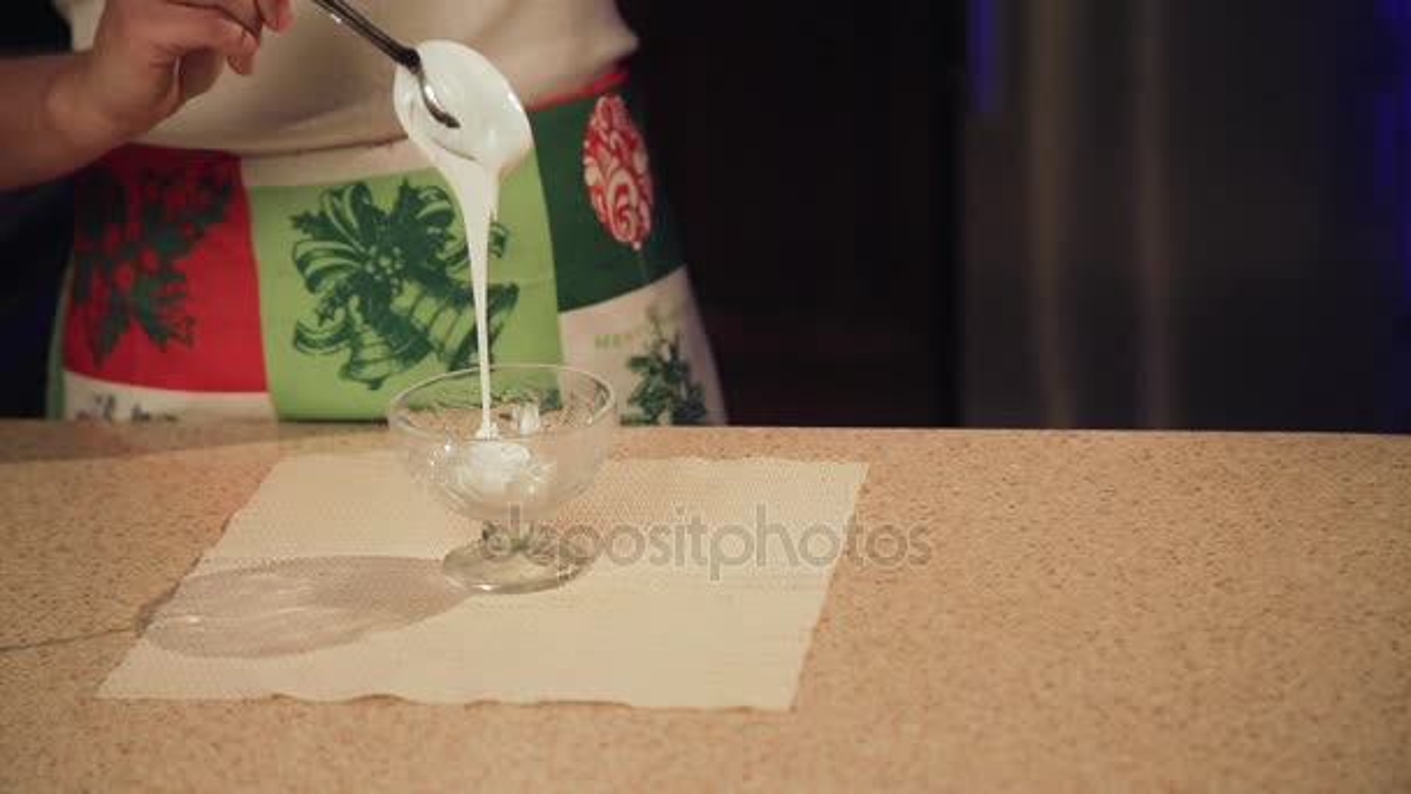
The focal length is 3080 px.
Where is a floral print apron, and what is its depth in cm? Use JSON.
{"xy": [372, 279], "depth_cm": 176.9}
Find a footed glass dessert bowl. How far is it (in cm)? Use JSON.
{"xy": [509, 465], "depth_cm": 143.8}
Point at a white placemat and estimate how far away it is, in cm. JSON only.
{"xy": [435, 641], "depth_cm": 140.5}
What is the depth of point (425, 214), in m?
1.758
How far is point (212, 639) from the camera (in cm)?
142.4
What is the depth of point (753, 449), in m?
1.619
